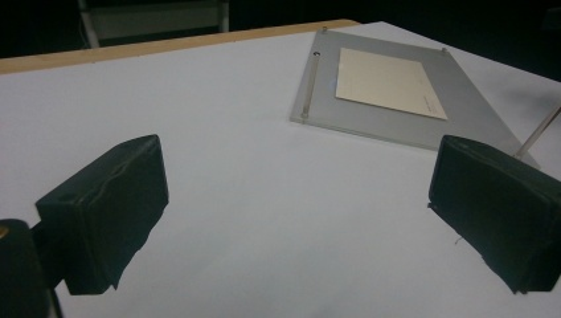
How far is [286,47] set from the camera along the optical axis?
467 millimetres

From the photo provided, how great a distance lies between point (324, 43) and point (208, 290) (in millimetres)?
457

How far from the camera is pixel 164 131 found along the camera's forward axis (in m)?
0.258

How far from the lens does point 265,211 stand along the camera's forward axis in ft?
0.662

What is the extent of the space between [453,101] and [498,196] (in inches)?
14.34

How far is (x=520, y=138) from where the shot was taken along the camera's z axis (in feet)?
1.065

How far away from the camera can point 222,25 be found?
6.109 feet

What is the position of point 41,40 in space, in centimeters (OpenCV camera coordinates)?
(-113.9, -56.6, 135.8)

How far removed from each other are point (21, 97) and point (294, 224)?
0.285 meters

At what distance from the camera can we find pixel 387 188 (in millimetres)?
234

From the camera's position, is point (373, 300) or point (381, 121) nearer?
point (373, 300)

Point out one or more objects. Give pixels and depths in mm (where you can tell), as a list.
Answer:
- clear acrylic plate (389, 122)
- cream card (387, 82): 396 mm
- white table (218, 133): 266 mm

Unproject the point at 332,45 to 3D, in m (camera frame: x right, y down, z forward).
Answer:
(0.090, -0.197, 0.498)

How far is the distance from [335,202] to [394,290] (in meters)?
0.072

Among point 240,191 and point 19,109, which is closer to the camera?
point 240,191

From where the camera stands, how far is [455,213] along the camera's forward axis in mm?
82

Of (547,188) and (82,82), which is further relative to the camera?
(82,82)

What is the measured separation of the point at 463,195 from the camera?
0.258ft
